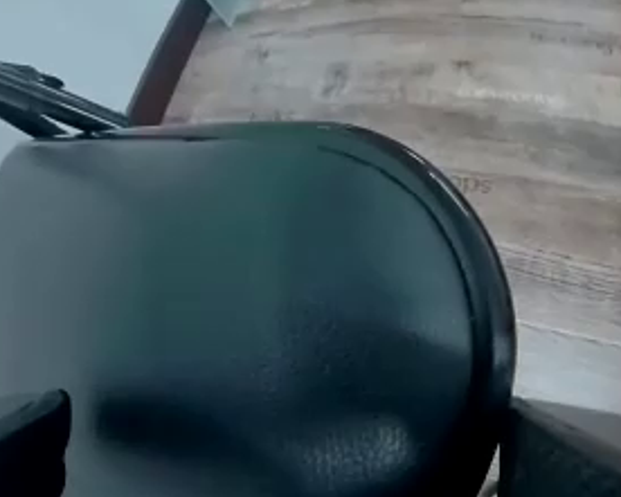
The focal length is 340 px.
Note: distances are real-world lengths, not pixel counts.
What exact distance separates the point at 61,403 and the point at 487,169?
528 mm

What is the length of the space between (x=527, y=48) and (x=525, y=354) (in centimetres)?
47.4

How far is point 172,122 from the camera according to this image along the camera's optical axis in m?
0.75

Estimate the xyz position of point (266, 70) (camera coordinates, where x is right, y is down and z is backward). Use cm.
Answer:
(-8.9, -38.2, -67.0)

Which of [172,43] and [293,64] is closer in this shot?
[293,64]

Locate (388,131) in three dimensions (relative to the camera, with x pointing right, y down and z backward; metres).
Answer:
(0.128, -0.189, -0.533)

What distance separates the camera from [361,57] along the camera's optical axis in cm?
58.7

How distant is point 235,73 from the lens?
0.71m

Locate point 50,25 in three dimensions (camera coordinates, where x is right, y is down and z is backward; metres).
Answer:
(-0.494, -0.437, -0.471)

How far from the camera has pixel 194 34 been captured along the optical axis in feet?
2.60

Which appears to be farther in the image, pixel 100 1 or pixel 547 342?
pixel 100 1

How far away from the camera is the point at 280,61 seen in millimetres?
662

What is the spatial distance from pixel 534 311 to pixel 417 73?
41.6cm

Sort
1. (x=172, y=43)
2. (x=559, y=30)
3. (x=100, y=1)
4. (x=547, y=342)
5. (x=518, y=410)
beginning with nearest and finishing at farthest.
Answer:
(x=518, y=410) < (x=547, y=342) < (x=559, y=30) < (x=100, y=1) < (x=172, y=43)

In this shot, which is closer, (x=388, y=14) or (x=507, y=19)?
(x=507, y=19)

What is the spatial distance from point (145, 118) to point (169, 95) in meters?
0.10

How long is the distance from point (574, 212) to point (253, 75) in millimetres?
646

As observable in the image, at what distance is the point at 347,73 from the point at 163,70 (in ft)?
1.56

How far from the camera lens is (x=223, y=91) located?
0.71 metres

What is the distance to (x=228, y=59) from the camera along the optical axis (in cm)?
73.0

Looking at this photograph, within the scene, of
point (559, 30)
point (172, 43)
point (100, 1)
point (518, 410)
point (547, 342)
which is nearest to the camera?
point (518, 410)

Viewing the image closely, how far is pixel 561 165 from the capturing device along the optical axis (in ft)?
1.38

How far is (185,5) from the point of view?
0.74 meters
